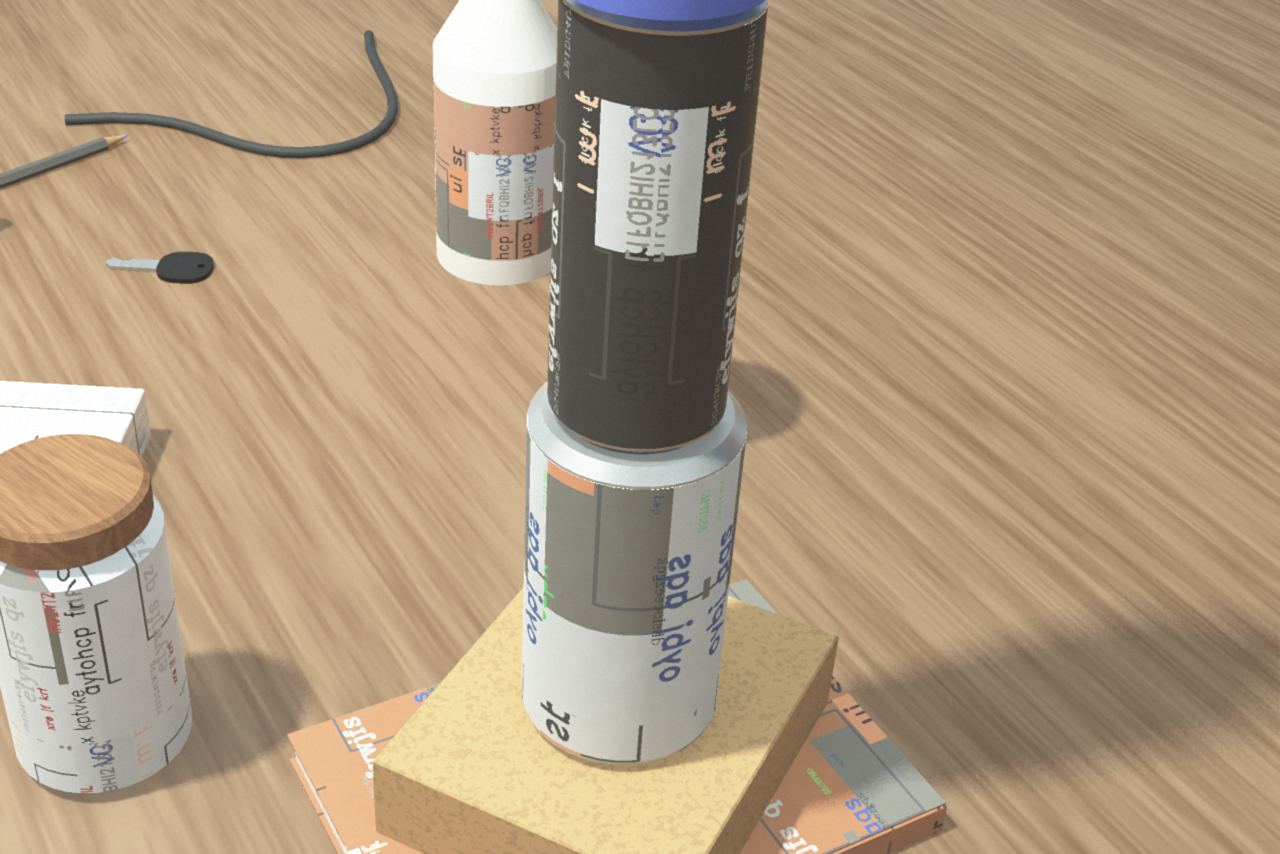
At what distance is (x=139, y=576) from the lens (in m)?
0.544

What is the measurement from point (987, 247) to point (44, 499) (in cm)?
57.5

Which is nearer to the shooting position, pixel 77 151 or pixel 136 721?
pixel 136 721

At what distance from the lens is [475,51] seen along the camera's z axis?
812 millimetres

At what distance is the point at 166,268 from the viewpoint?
0.871m

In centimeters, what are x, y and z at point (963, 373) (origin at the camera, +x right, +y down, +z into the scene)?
(16.1, -2.7, 83.8)

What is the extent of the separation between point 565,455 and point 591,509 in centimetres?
1.7

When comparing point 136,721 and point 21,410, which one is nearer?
point 136,721

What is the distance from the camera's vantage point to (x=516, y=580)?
2.276ft

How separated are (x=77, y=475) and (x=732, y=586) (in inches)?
10.27

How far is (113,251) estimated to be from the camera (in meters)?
0.888

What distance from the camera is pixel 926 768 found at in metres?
0.622

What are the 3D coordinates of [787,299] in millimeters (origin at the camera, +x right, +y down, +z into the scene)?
(78, -67, 886)

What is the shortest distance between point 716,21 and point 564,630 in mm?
200

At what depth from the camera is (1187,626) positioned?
694 millimetres

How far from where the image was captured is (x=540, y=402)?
50.2 cm

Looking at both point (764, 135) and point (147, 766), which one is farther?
point (764, 135)
